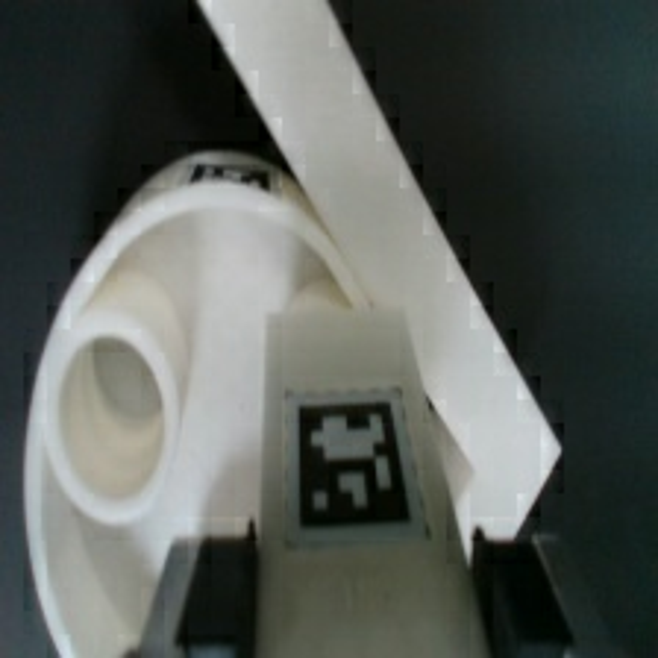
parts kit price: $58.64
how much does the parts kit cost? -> the parts kit costs $58.64.
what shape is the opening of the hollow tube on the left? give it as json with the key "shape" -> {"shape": "round"}
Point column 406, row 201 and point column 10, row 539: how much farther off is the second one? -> Around 1.3 inches.
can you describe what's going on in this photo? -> a gripper's dark fingers are at the bottom of the view, on either side of a white piece with a black and white square marker on it. behind it are a rounded white part with a hollow tube inside and a long flat white piece lying at an angle. everything sits against a dark, plain background.
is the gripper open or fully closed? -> it's open, with its fingers apart on either side of a white piece.
